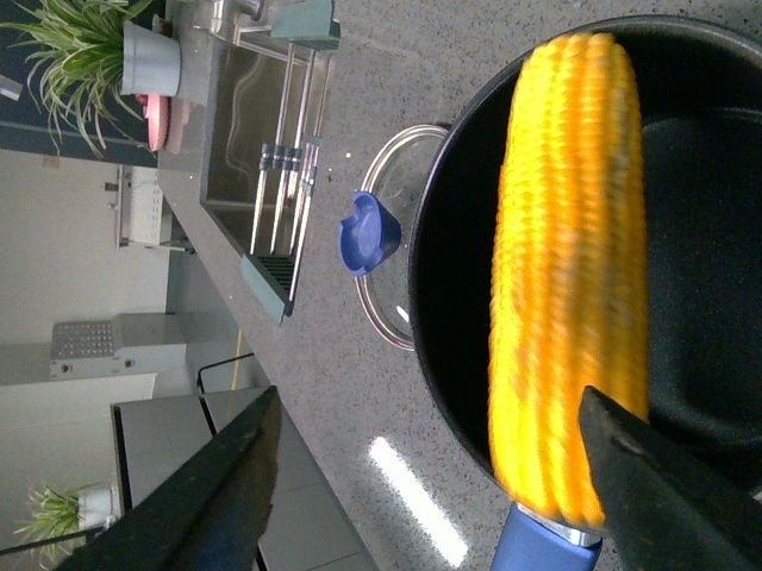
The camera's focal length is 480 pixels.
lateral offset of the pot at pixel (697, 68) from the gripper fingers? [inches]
3.8 in to the right to line up with the pot at pixel (697, 68).
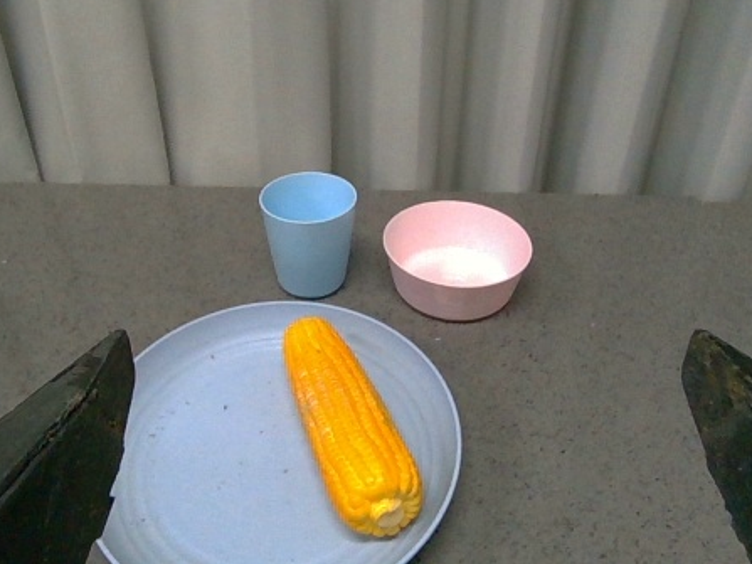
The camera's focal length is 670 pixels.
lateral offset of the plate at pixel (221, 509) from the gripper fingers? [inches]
3.0 in to the left to line up with the plate at pixel (221, 509).
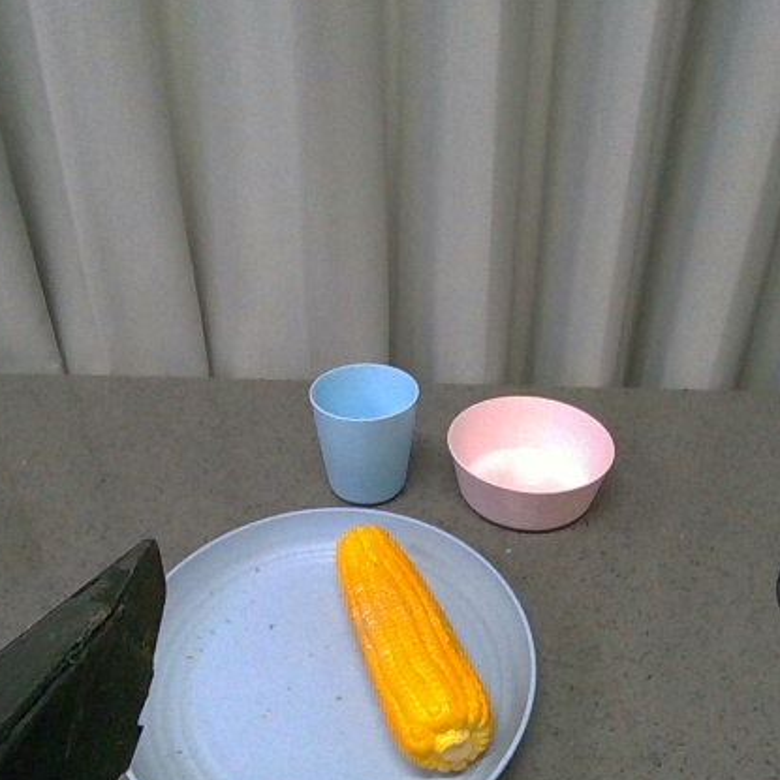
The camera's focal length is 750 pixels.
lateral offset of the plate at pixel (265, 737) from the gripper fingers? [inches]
2.9 in to the left to line up with the plate at pixel (265, 737).
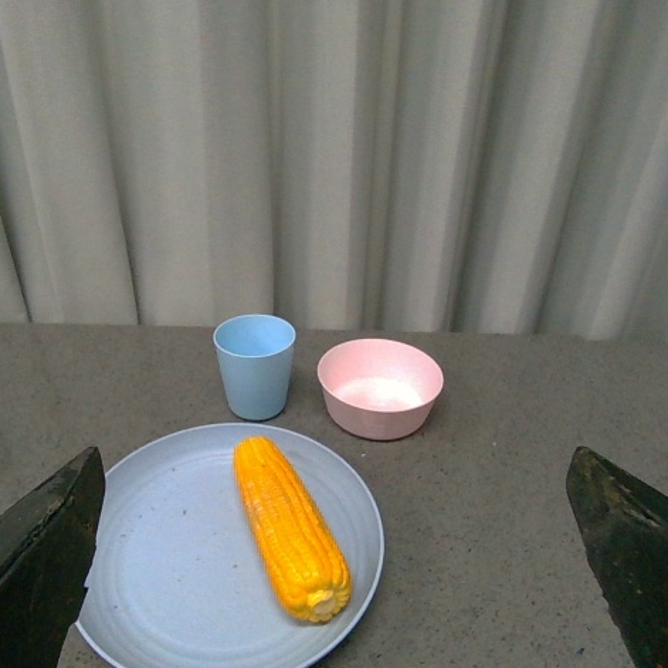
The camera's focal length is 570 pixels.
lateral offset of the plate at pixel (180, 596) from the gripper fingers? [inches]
2.9 in to the left to line up with the plate at pixel (180, 596).
